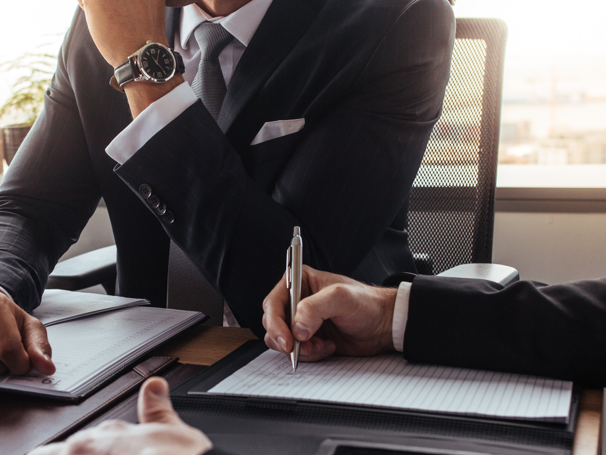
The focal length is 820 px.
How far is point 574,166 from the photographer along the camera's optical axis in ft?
8.15

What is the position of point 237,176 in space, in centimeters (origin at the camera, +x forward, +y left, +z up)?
(119, 10, 7)

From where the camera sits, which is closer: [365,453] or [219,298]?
[365,453]

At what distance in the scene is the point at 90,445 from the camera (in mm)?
555

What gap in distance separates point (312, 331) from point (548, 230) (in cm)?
139

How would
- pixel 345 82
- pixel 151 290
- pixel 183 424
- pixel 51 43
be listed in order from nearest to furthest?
pixel 183 424 → pixel 345 82 → pixel 151 290 → pixel 51 43

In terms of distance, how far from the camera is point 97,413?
31.8 inches

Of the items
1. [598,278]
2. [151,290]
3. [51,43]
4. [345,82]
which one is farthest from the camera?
[51,43]

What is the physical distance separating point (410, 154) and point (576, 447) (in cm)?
77

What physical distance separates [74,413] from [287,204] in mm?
563

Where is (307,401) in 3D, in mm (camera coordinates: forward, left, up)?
(798, -5, -171)

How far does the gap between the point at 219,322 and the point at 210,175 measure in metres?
0.49

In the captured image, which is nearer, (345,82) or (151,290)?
(345,82)

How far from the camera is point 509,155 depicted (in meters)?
2.52

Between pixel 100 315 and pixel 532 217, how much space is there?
1.35 metres

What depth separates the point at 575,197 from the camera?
2.13m

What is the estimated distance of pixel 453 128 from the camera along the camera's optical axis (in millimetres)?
1698

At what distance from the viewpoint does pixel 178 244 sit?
1255 mm

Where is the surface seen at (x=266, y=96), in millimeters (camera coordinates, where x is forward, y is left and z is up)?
(1400, 63, 221)

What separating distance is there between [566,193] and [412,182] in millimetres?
698

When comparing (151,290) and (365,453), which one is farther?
(151,290)

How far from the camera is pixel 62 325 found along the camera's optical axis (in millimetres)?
1120

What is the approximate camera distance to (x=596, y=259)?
2.15 meters
